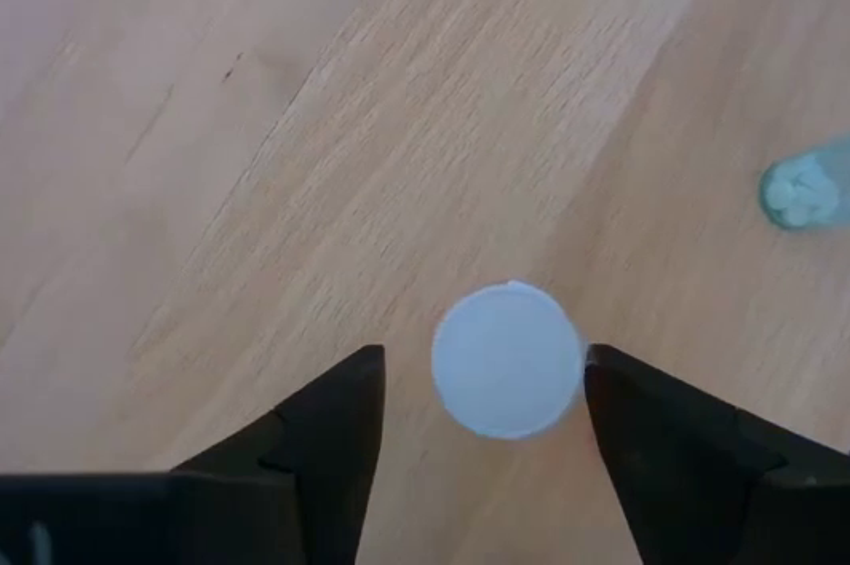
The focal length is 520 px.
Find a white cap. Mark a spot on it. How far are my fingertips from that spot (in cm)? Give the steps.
Where the fingertips would meet: pixel (483, 372), depth: about 11.0 cm
White cap: pixel (507, 350), depth: about 9.0 cm
Forward = object depth - fingertip depth = 9.0 - 11.0 = -2.0 cm
Right of the fingertips: about 0.2 cm
Down from the fingertips: about -0.7 cm
Distance = sqrt(forward^2 + right^2 + down^2) = sqrt((-2.0)^2 + 0.2^2 + (-0.7)^2) = 2.1 cm
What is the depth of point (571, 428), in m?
0.151
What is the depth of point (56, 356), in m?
0.189
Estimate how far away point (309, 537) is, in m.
0.063
